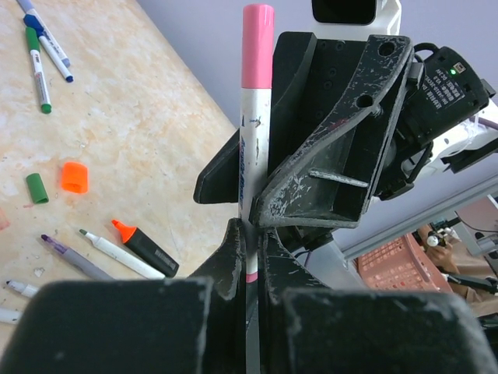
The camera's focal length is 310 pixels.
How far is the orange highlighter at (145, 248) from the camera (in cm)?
36.7
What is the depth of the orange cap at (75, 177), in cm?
36.2
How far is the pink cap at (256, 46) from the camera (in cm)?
11.8
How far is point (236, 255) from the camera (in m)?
0.10
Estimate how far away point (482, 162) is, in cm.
71.6
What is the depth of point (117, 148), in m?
0.43
